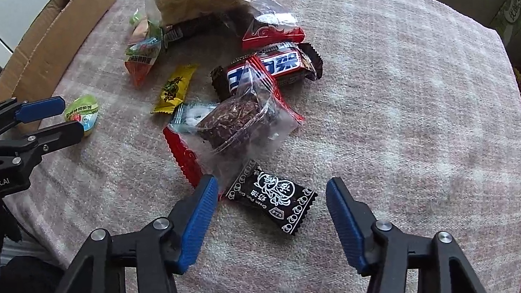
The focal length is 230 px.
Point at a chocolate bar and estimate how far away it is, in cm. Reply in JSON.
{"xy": [291, 63], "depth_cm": 14.9}
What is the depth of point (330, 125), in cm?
14.8
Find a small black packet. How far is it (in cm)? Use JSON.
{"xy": [283, 199], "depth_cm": 12.1}
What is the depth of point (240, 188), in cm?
12.6
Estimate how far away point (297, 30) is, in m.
0.163
